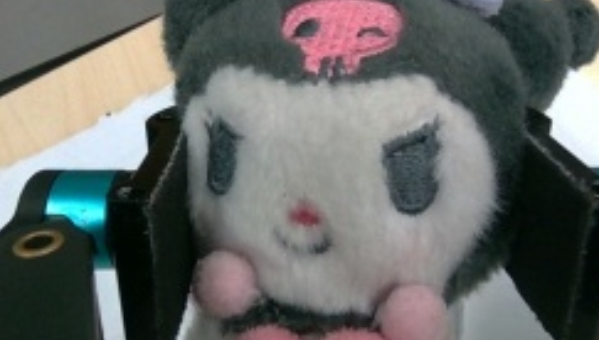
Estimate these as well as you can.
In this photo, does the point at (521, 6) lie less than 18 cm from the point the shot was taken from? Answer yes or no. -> Yes
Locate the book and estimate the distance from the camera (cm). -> Not in view
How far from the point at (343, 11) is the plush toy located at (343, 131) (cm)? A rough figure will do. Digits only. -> 2
